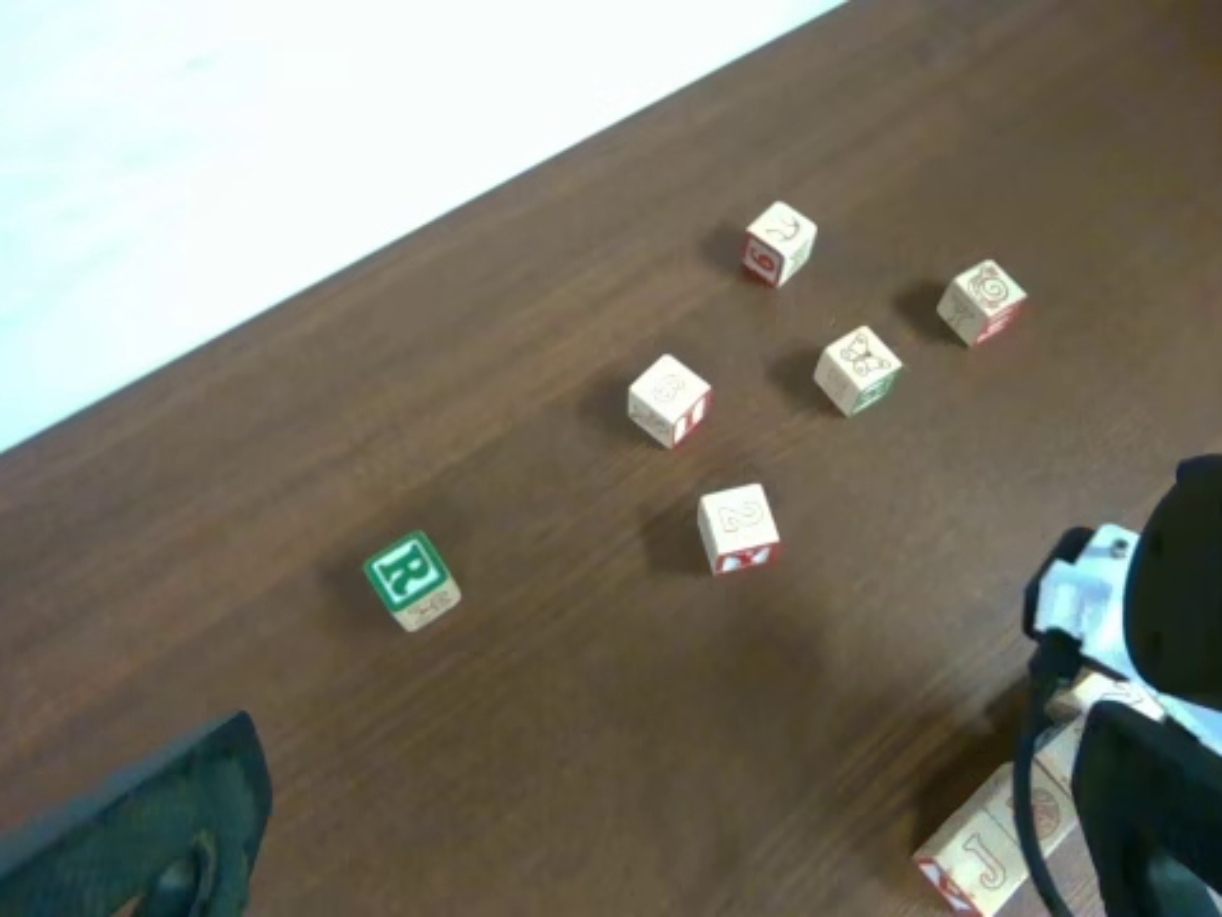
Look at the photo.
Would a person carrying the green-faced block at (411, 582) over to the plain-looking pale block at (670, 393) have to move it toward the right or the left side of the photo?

Right

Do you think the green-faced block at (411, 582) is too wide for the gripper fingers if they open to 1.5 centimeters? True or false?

True

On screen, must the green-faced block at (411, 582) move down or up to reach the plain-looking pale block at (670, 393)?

Up

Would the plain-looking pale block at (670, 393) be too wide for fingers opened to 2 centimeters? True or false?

True

